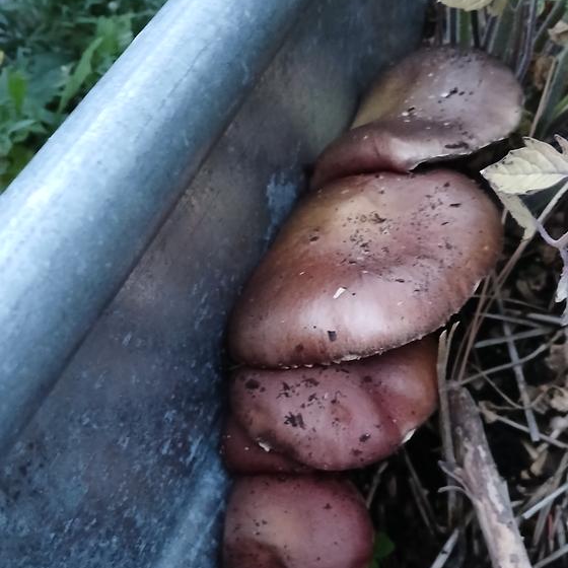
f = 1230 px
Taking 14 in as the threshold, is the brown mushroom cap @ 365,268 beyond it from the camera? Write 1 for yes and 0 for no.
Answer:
1
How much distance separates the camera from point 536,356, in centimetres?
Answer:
66
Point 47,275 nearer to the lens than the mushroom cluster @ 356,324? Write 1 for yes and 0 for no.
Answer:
1
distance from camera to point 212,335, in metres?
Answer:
0.55
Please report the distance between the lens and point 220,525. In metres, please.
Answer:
0.58
